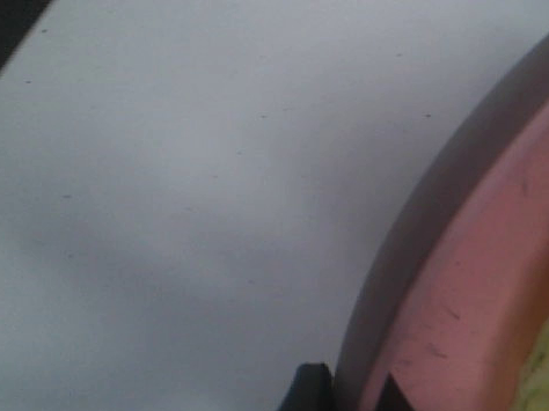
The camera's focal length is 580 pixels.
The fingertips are 117 mm off the table.
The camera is 211 mm above the table.
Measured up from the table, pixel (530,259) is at 120 mm.
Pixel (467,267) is 121 mm above the table.
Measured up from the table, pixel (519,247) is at 120 mm.
